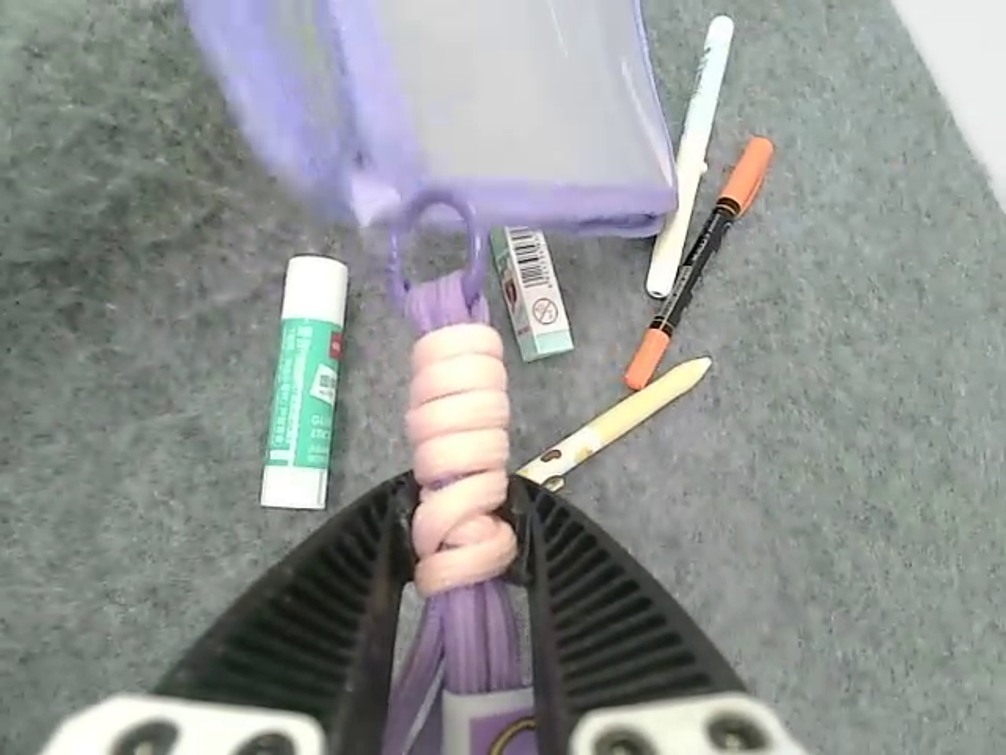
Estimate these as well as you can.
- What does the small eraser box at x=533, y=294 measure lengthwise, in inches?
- Around 1.9 in.
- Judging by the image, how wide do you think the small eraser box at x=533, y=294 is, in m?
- Around 0.020 m.
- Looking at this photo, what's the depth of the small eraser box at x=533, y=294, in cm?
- Around 26.2 cm.
